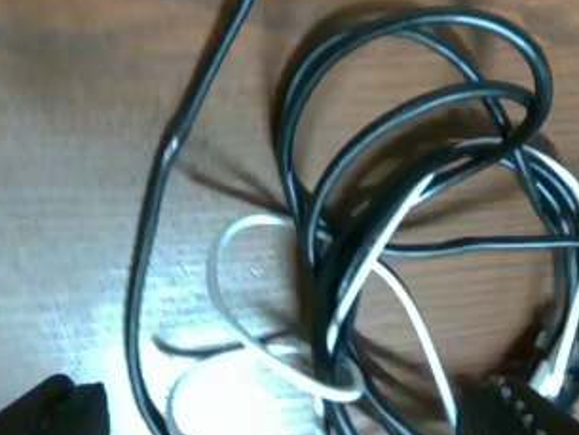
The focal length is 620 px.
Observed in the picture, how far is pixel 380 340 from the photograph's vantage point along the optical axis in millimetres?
232

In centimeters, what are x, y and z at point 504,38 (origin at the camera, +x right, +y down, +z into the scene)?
(6.9, -5.8, 19.7)

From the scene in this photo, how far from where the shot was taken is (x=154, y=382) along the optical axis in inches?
8.31

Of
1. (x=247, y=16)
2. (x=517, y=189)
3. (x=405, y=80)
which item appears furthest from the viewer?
(x=517, y=189)

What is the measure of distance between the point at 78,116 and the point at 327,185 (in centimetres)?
7.8

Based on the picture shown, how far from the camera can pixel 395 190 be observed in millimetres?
197

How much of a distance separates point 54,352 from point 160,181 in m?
0.065

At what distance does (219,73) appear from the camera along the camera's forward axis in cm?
18.6

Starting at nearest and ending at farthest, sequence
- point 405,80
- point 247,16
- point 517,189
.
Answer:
1. point 247,16
2. point 405,80
3. point 517,189

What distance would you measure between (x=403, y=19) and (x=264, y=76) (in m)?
0.047

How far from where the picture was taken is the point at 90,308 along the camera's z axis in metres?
0.197

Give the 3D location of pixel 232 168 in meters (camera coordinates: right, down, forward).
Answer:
(-0.018, -0.016, 0.196)

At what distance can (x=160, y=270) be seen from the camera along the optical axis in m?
0.200

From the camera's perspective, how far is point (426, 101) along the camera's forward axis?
0.193 meters

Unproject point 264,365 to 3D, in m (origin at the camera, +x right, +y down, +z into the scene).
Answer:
(-0.009, 0.052, 0.221)

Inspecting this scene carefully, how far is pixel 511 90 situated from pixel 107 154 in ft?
0.423

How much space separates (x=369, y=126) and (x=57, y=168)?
0.314 ft

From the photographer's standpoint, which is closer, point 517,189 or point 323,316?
point 323,316

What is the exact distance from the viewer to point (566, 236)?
224 mm

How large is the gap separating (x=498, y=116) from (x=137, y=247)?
12.9 cm

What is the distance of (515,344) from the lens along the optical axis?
0.251m

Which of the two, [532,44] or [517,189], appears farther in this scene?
[517,189]

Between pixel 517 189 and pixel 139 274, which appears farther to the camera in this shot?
pixel 517 189
